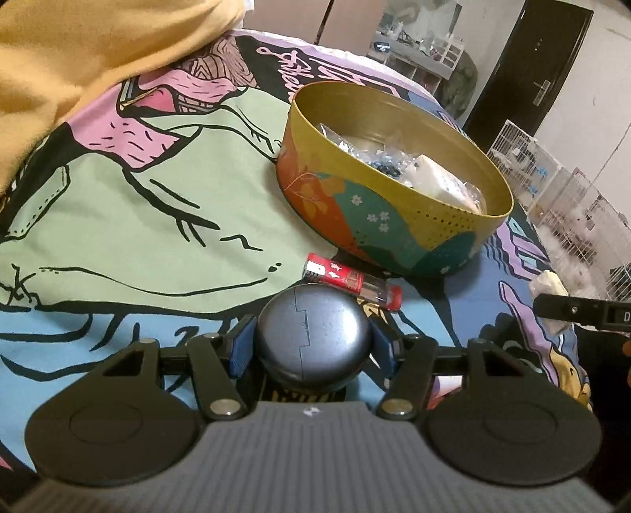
How far from the camera would you say the spot at pixel column 284, row 73 is?
51.1cm.

Depth reading at the spot at pixel column 74, row 140?
21.9cm.

What's the length of the vector from the spot at pixel column 74, row 140 to the spot at pixel column 245, row 288?
25.1cm.

